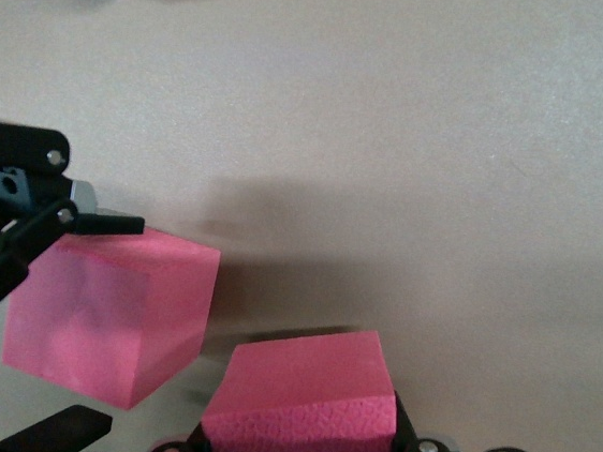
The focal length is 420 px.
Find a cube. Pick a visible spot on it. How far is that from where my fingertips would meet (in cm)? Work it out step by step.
Where the fingertips would meet: at (309, 406), depth ~ 16.4 cm
Cube: at (303, 425), depth ~ 12.3 cm
Ahead = object depth - fingertip depth = 12.3 - 16.4 = -4.1 cm
Right of the fingertips ~ 0.1 cm
Down from the fingertips ~ -0.9 cm
Straight-line distance = sqrt(ahead**2 + right**2 + down**2) = sqrt((-4.1)**2 + 0.1**2 + (-0.9)**2) = 4.2 cm
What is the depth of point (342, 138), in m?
0.194
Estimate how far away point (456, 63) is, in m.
0.181
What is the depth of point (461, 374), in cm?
19.9
